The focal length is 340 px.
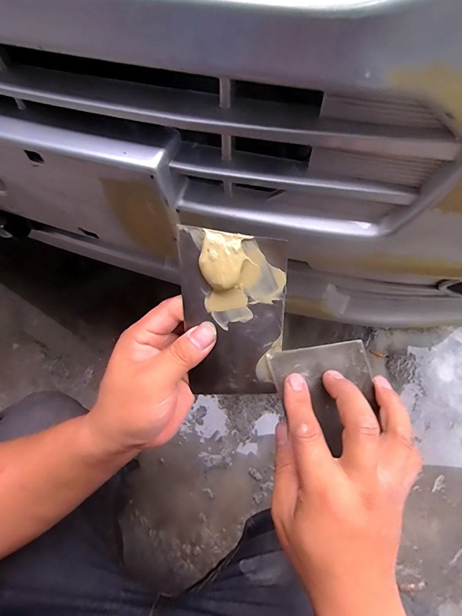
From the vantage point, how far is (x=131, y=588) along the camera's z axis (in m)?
0.395

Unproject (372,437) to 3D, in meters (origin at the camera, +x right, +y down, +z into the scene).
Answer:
(0.089, 0.082, 0.216)

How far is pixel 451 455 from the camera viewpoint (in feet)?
2.458

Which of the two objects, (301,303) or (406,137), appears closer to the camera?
(406,137)

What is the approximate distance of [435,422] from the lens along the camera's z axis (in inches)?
30.73

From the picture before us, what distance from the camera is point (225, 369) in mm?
273

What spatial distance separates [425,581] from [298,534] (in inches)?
27.04

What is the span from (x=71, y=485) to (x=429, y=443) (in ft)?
2.511

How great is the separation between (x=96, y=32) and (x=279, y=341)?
234 millimetres

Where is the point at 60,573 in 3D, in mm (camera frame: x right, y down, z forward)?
(-184, 286, 368)

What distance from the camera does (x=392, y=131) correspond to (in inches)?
8.63

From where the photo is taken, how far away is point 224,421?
80.7 centimetres

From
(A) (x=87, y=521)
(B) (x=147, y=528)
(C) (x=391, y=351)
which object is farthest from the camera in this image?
(C) (x=391, y=351)

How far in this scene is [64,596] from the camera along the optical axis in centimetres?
35.6

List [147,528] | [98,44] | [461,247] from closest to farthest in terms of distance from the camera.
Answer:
[98,44] → [461,247] → [147,528]

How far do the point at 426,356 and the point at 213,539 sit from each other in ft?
2.128

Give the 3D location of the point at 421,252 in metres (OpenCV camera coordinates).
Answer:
(0.161, -0.047, 0.290)

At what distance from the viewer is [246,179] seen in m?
0.277

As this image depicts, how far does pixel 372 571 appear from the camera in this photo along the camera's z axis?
0.205 meters

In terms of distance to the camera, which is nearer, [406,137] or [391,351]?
[406,137]

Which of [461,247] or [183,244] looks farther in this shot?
[461,247]

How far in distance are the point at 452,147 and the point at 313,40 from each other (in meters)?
0.107

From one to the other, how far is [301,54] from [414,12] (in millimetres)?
55
